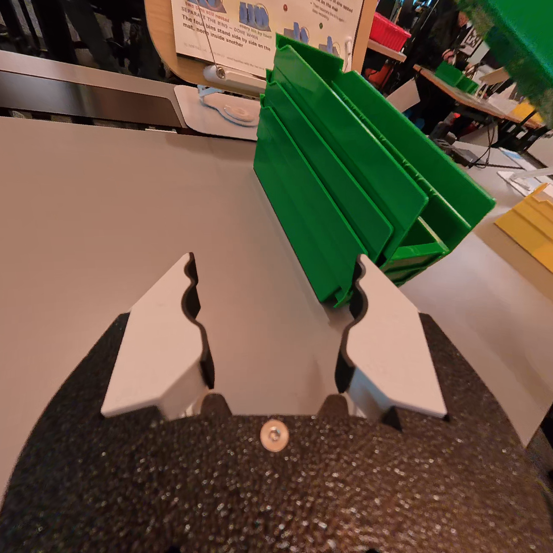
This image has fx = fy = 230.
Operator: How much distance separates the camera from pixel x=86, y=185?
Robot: 26.6 cm
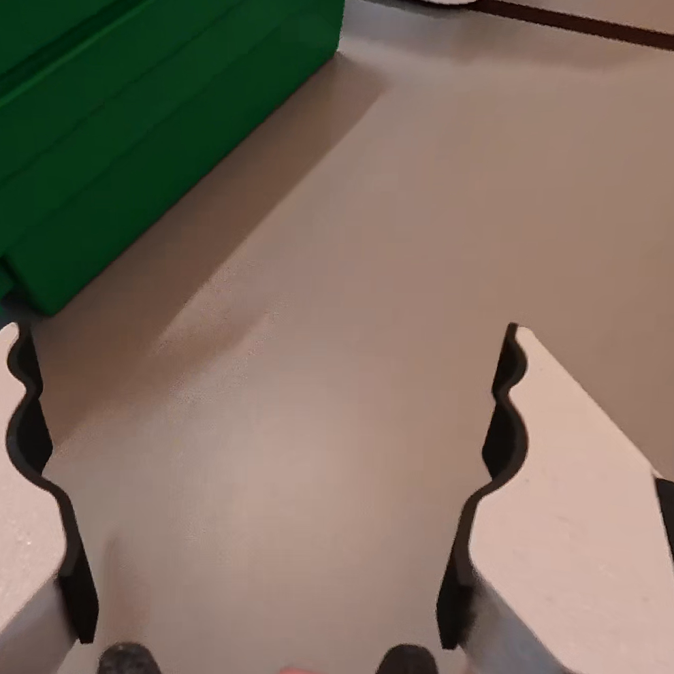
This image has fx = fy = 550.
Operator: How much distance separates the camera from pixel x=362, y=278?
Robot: 26.4 cm
